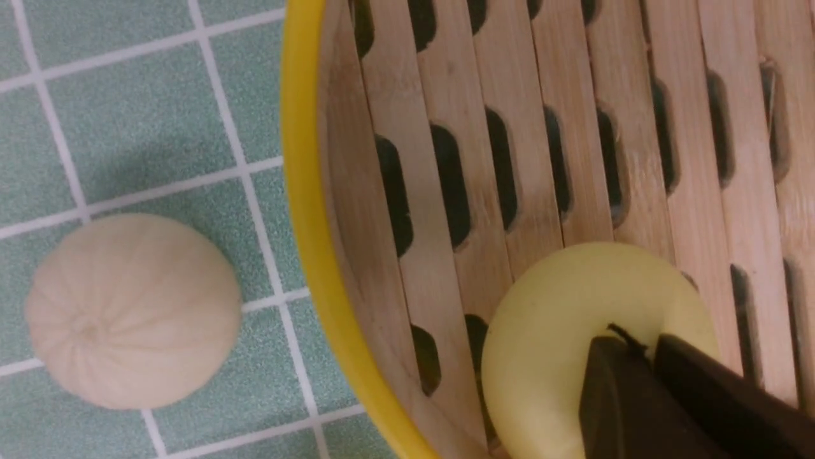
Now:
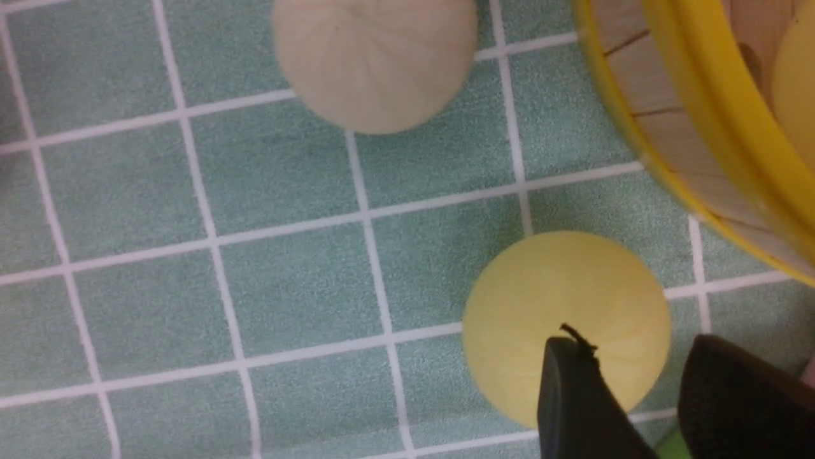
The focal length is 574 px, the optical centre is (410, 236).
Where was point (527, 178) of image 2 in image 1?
[320, 412]
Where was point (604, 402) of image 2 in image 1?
on the gripper
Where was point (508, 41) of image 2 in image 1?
[284, 290]
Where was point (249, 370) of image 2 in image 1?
out of view
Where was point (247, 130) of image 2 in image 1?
[36, 390]
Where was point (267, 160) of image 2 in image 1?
[59, 418]
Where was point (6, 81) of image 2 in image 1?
out of view
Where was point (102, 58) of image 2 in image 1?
out of view
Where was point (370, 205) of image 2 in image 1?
[168, 450]
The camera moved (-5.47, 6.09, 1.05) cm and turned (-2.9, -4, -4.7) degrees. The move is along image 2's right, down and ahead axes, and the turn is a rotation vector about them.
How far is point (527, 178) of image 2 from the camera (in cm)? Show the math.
Same point in image 1: (320, 412)
Lens distortion: small
With the camera's turn undone = (320, 412) rotated by (2.9, 4, 4.7) degrees = (349, 373)
Parallax in y = 373 - 178 = 195 px
Pixels from centre = 373 - 236 = 137 px
Depth = (focal length * move down - pixels from centre * move ahead) / parallax = (574 * 6.09 - 137 * 1.05) / 195 = (3495.66 - 143.85) / 195 = 3351.81 / 195 = 17.2 cm
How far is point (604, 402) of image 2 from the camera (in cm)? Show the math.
Same point in image 1: it moves with the camera, so can't triangulate
Depth by eye ~ 9.1 cm
